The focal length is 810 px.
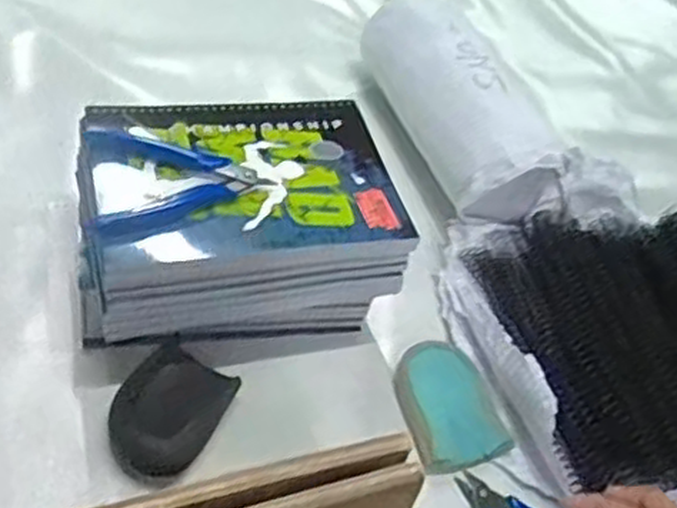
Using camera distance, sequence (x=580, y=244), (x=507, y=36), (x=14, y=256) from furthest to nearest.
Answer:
1. (x=507, y=36)
2. (x=580, y=244)
3. (x=14, y=256)

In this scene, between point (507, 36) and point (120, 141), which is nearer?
point (120, 141)

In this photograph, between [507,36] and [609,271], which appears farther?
[507,36]

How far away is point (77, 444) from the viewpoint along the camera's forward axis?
48.9 centimetres

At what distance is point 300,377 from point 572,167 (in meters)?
0.285

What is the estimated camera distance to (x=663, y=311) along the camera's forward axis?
2.014 feet

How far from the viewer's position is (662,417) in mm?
559

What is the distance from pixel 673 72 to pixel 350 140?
0.516 m

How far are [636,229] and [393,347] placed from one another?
0.738ft

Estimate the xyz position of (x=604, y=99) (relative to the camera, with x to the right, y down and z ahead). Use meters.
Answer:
(0.278, -0.162, 0.858)

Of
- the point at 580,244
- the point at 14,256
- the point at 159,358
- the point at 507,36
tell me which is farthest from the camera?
the point at 507,36

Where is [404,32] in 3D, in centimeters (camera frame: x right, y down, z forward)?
(6.1, -20.5, 74.9)

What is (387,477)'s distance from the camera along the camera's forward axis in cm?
38.9

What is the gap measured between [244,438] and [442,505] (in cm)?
13.1

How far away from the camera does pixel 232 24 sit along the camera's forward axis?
0.817m

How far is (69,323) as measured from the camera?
544mm

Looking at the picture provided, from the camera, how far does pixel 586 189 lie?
0.667 m

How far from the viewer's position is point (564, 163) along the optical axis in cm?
65.4

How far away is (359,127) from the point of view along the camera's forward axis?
1.911 ft

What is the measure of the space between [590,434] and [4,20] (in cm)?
63.2

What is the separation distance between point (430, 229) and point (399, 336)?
10.6 cm

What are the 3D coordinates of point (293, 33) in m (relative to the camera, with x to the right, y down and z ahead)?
(-0.046, -0.226, 0.825)

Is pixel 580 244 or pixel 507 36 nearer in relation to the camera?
pixel 580 244
